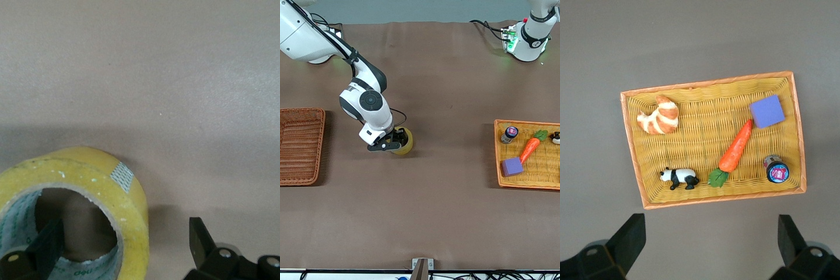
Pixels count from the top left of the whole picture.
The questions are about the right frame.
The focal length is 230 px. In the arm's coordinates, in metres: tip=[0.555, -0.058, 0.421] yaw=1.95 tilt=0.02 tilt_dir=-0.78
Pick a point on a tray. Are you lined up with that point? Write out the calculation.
Tray: pixel (799, 130)
Where the gripper would land: (725, 151)
Gap right in the picture ≈ 0.169 m
Gap up in the picture ≈ 0.051 m
Picture right, in the arm's axes = (cos(yaw), sin(yaw)) = (cos(1.95), sin(1.95)) = (-0.370, 0.929)
Picture up, in the arm's axes = (-sin(yaw), cos(yaw)) = (-0.929, -0.370)
Move = gap right × picture right + gap up × picture up = 0.169 × (-0.370, 0.929) + 0.051 × (-0.929, -0.370) = (-0.110, 0.138) m
New position = tip + move = (0.555, -0.058) + (-0.110, 0.138) = (0.445, 0.080) m
Length of the move = √((-0.110)² + 0.138²) = 0.176 m
Lined up (within 0.02 m)? 0.176 ≥ 0.02, so no
